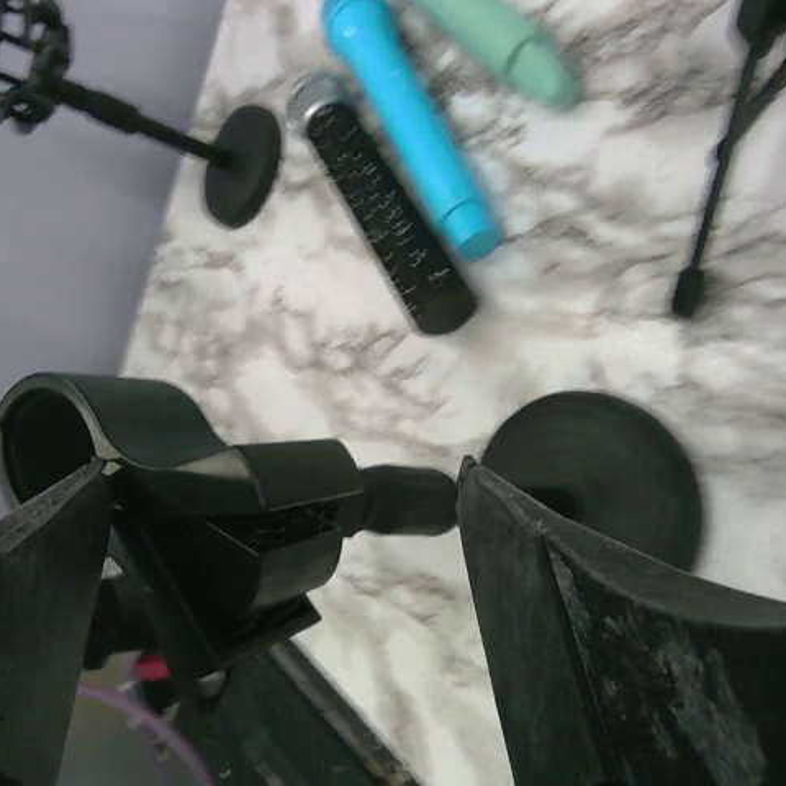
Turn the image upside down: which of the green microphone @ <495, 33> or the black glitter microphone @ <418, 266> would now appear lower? the green microphone
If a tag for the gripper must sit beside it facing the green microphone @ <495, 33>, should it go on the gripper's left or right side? right
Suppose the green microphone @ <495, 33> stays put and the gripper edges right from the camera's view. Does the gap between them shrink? yes
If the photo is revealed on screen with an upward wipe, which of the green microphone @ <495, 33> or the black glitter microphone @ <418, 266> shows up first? the black glitter microphone
